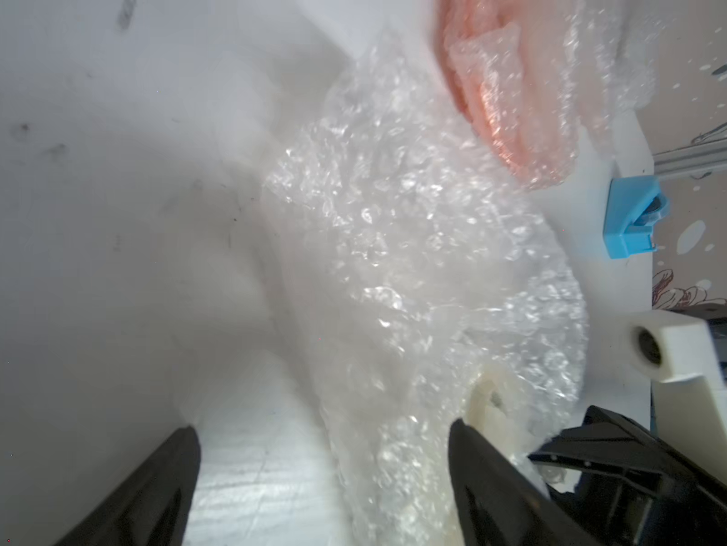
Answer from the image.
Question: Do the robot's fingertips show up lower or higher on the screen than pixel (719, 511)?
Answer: higher

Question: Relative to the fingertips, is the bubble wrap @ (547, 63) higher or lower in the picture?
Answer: higher

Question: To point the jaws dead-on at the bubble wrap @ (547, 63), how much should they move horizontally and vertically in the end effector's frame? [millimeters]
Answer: 121 millimeters right / 106 millimeters up

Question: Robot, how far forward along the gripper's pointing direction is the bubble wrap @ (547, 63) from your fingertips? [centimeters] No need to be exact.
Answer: 13 centimeters

